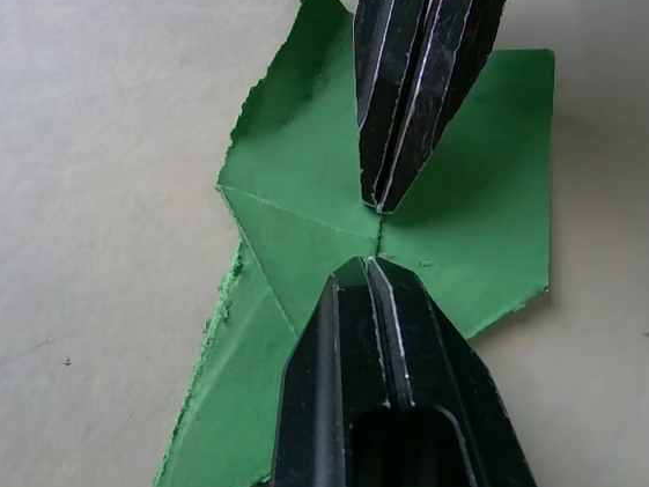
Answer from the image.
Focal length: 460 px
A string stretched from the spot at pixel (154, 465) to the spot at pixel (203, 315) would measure 3.0 cm.
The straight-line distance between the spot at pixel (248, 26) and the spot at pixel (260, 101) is 3.5 cm.
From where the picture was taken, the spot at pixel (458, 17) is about 9.3 cm away.
